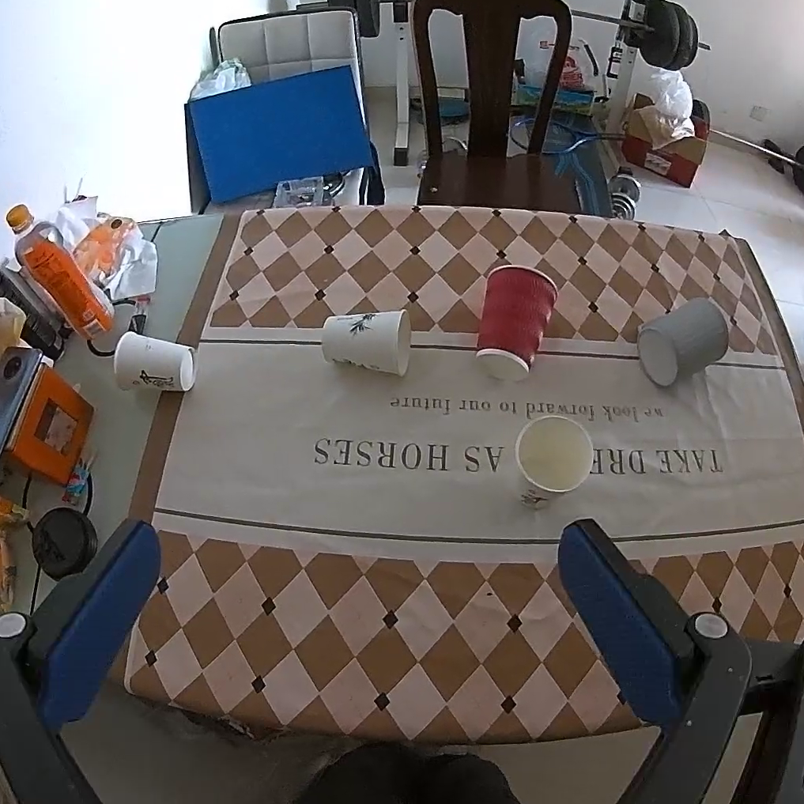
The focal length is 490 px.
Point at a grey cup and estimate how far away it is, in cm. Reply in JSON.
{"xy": [681, 339], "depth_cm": 46.5}
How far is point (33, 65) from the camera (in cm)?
51.8
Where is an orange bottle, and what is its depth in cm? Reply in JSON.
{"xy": [62, 278], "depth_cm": 53.7}
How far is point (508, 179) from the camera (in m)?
1.245
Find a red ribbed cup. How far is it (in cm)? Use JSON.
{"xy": [514, 321], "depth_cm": 51.1}
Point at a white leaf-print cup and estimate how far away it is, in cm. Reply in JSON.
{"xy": [368, 339], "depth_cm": 52.3}
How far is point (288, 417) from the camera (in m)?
0.552
